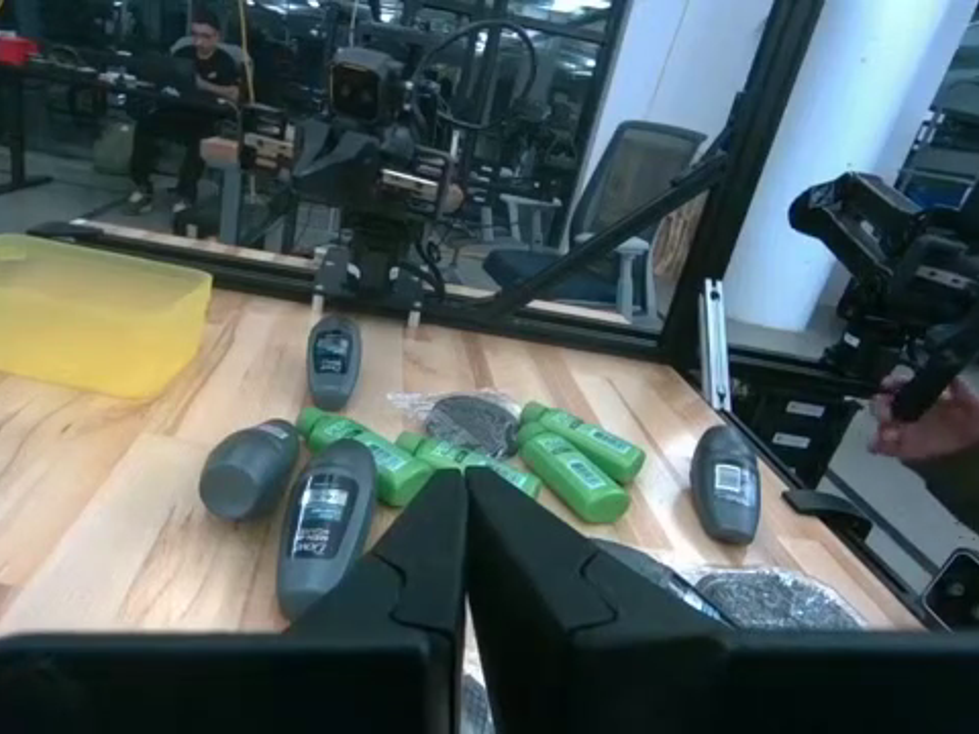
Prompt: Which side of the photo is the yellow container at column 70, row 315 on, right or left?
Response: left

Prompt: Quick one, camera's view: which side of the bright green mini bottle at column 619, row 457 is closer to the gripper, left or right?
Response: left

